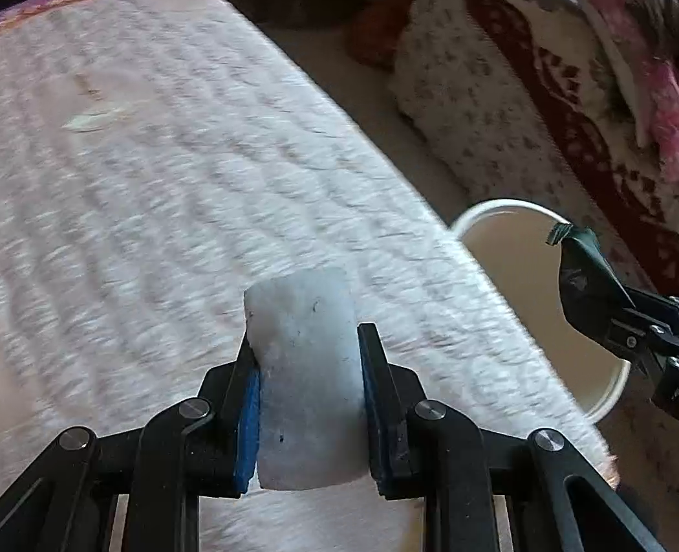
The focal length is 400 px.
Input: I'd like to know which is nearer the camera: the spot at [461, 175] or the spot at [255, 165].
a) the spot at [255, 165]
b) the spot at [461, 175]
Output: a)
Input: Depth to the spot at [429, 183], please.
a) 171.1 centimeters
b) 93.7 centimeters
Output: b)
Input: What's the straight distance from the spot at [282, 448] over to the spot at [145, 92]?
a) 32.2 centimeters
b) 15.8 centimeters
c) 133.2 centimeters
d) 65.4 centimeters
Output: a)
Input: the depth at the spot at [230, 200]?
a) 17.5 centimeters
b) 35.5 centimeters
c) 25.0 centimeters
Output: c)
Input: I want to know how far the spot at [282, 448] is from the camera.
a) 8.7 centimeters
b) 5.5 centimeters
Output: a)
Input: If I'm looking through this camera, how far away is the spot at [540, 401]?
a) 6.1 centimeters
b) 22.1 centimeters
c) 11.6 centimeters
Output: b)
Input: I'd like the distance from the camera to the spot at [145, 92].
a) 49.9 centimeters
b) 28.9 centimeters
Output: b)
